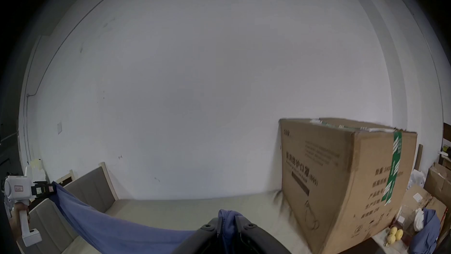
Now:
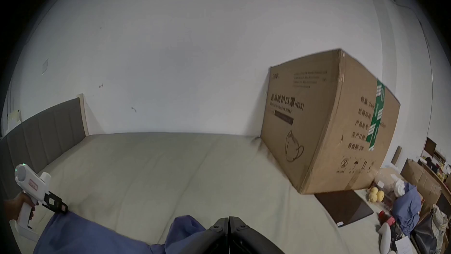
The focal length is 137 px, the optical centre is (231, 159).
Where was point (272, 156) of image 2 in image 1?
[293, 217]
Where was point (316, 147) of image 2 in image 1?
[328, 228]
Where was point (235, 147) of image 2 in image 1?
[258, 213]
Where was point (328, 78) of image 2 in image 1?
[340, 165]
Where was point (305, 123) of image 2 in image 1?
[320, 201]
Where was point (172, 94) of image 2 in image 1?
[190, 164]
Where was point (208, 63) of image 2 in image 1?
[217, 130]
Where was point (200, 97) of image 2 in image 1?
[218, 164]
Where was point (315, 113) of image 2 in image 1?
[327, 196]
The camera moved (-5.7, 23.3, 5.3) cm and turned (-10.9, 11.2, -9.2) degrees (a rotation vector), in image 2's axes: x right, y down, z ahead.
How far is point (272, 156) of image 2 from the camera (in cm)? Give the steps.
Same point in image 1: (293, 217)
Lens distortion: too large to triangulate
Estimated depth ≈ 68.9 cm
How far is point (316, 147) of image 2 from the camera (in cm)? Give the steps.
Same point in image 1: (328, 228)
Lens distortion: too large to triangulate
Estimated depth ≈ 37.7 cm
